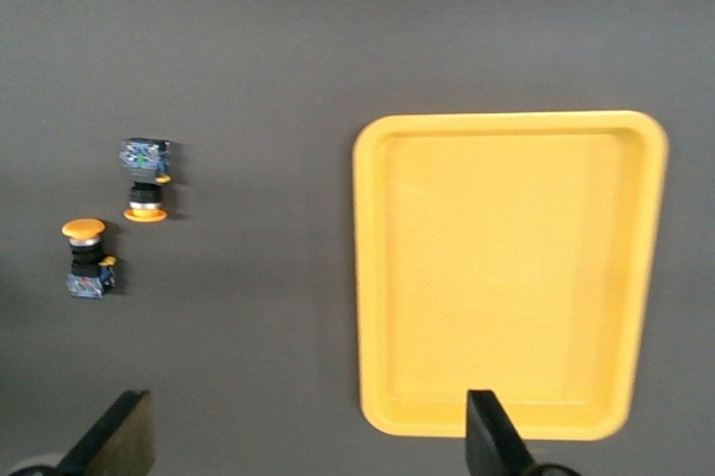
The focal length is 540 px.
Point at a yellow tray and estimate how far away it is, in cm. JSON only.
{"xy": [506, 226], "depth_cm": 51.5}
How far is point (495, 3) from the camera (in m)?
0.461
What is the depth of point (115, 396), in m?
0.628
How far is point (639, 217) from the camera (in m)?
0.475
